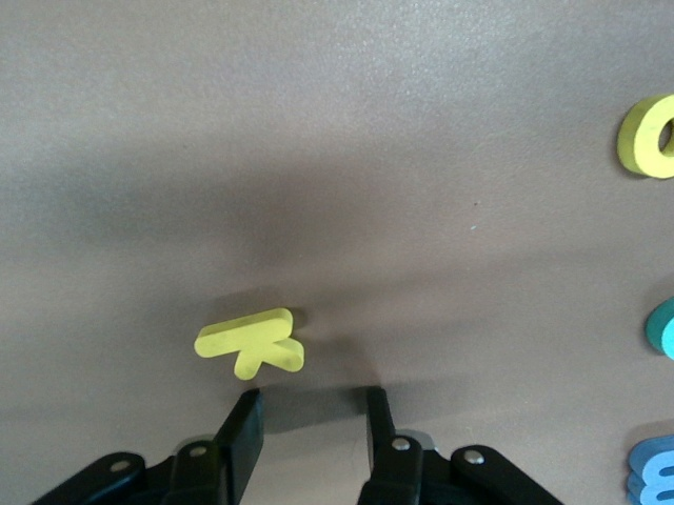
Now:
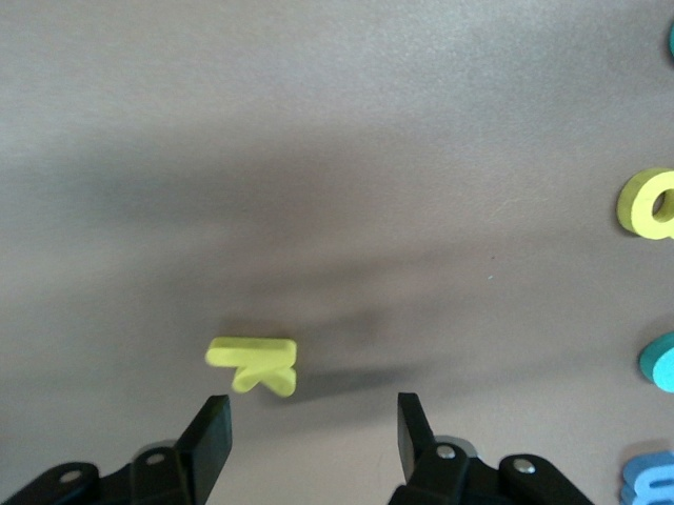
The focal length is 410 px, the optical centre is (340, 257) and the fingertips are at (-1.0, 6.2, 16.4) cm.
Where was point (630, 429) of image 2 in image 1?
[637, 409]
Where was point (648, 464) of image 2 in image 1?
[657, 449]
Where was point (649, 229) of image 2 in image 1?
[655, 166]
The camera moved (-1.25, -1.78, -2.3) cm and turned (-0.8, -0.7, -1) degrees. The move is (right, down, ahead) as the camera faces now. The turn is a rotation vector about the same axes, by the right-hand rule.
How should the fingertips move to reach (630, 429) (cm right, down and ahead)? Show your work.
In image 1: (637, 409)
Lens distortion: small
With the camera's turn undone = (637, 409) rotated by (0.8, 0.7, 1) degrees = (640, 409)
Shift in y = 409 − 429 = -20 px
Pixels from centre = 409 − 257 = 152 px
Depth = (focal length × move down − pixels from centre × move ahead) / shift = (410 × (-1.78) − 152 × (-2.3)) / (-20) = (-729.8 − (-349.6)) / (-20) = -380.2 / (-20) = 19.0 cm
Right of the camera ≈ 13.6 cm
Down from the camera ≈ 8.1 cm
From the fingertips = (right, down, depth) − fingertips = (13.6, 8.1, 19.0) − (-1.0, 6.2, 16.4) = (14.6, 1.9, 2.6) cm
Between the fingers? no
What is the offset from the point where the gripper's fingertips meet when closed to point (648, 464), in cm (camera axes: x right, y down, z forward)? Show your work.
In image 1: (657, 449)
Lens distortion: small
With the camera's turn undone = (657, 449) rotated by (0.8, 0.7, 1) degrees = (660, 449)
Shift in y = 449 − 464 = -15 px
Pixels from centre = 449 − 257 = 192 px
Depth = (focal length × move down − pixels from centre × move ahead) / shift = (410 × (-1.78) − 192 × (-2.3)) / (-15) = (-729.8 − (-441.6)) / (-15) = -288.2 / (-15) = 19.2 cm
Right of the camera ≈ 14.6 cm
Down from the camera ≈ 9.8 cm
From the fingertips = (right, down, depth) − fingertips = (14.6, 9.8, 19.2) − (-1.0, 6.2, 16.4) = (15.6, 3.6, 2.8) cm
Between the fingers? no
